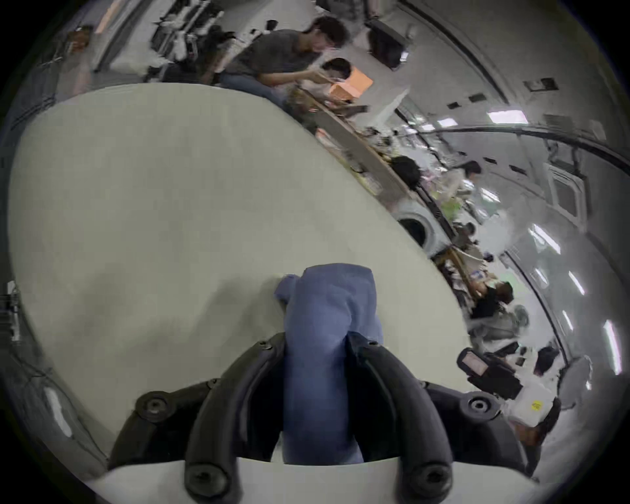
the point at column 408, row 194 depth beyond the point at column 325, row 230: 0.772 m
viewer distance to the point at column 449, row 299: 0.945 m
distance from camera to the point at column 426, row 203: 1.233 m
